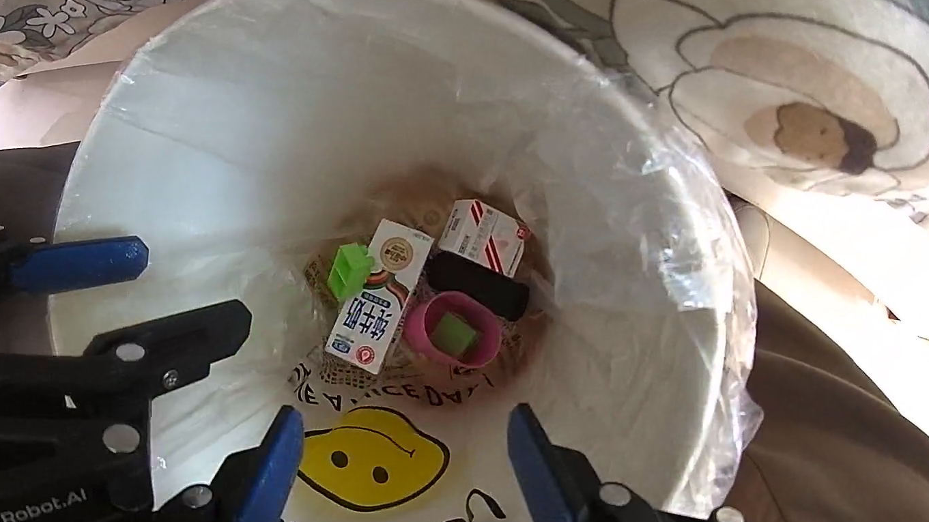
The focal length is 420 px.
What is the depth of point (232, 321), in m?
0.117
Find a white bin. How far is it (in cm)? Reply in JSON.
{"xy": [244, 91], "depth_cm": 14.5}
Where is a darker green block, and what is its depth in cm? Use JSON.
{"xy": [452, 334], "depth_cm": 32.8}
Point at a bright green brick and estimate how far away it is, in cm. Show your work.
Location: (348, 270)
Edges: (333, 297), (364, 244)
Span in the image = √((364 - 333)² + (297 - 244)²) = 61 px
Real span ≈ 4.7 cm
Distance = focal length × real span / span in the image = 420 × 4.7 / 61 = 32.4 cm
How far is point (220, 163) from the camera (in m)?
0.182
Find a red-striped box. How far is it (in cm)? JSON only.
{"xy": [487, 238], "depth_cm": 30.5}
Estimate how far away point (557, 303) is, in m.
0.269
